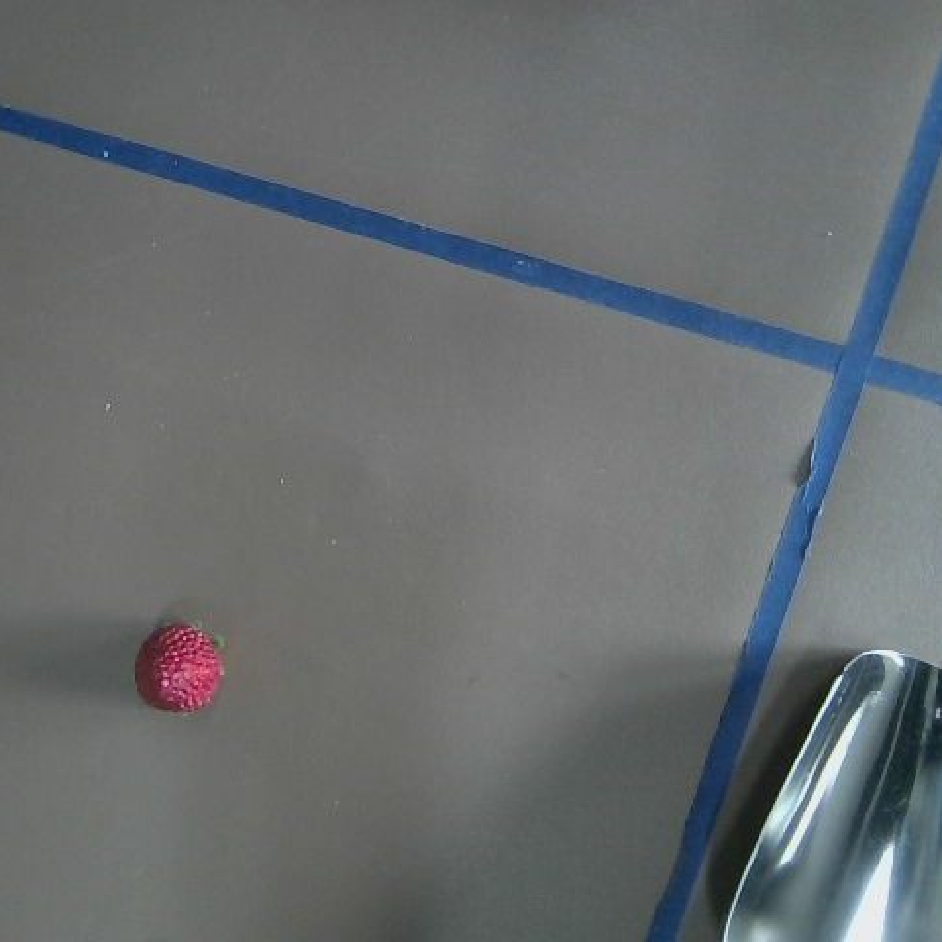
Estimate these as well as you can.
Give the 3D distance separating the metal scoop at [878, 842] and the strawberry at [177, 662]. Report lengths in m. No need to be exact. Best guess: 0.24 m.
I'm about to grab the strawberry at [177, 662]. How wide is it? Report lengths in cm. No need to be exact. Close to 3 cm.
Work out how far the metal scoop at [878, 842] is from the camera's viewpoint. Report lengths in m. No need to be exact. I'd say 0.30 m.
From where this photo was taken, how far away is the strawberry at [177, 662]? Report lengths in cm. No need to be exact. Looks like 32 cm.
